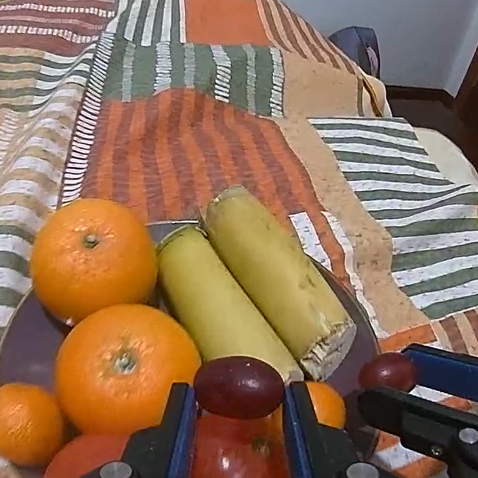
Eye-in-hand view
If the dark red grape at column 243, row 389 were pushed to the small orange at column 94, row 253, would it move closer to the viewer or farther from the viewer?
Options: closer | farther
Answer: farther
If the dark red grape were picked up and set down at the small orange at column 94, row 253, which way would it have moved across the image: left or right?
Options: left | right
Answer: left
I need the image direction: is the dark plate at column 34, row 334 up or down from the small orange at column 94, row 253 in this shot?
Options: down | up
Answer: down
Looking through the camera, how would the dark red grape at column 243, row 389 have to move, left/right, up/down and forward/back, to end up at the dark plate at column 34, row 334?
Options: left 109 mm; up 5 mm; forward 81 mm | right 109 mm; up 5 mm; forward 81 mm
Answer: left 109 mm; up 5 mm; forward 81 mm
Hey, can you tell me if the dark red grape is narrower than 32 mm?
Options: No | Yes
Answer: Yes
